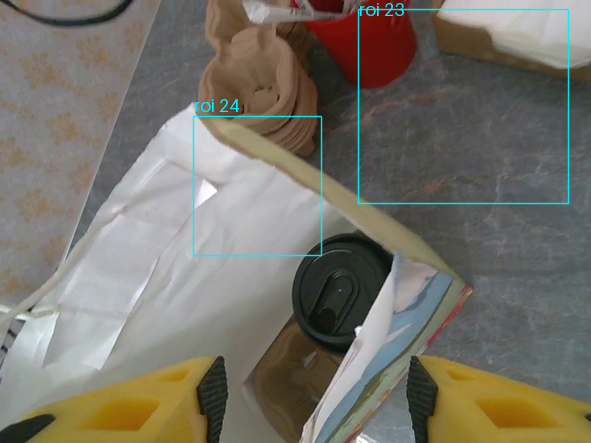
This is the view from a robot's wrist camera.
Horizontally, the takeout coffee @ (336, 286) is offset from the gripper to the right.
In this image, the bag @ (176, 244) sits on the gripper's left.
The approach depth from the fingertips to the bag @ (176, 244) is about 12.7 centimeters.
